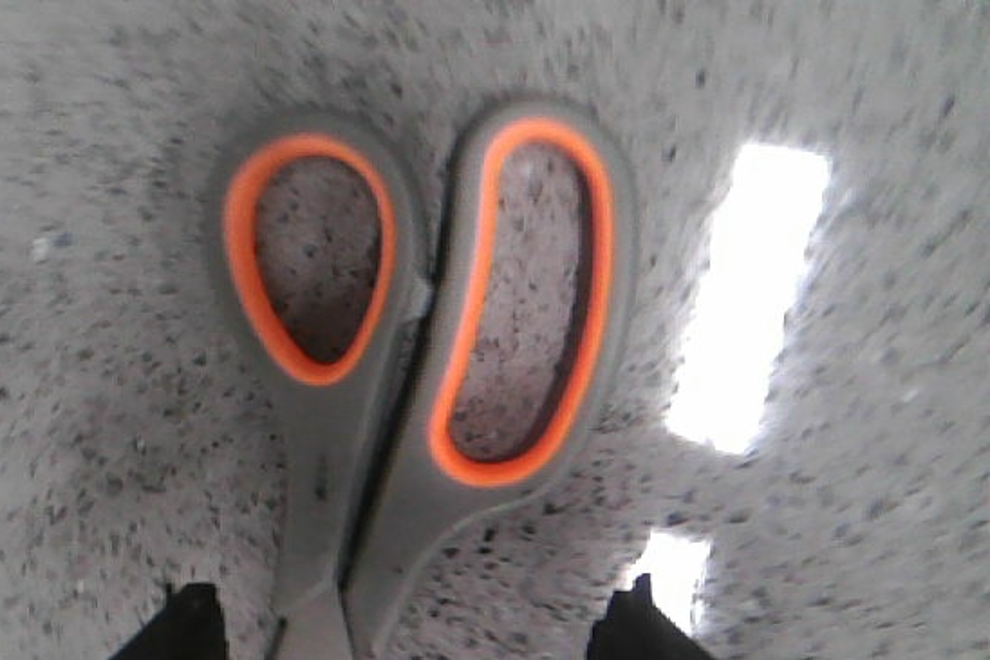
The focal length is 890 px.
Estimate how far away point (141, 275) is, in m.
0.175
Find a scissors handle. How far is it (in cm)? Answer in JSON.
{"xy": [434, 489], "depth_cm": 16.3}
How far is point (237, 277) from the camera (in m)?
0.165
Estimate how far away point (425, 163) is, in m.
0.167
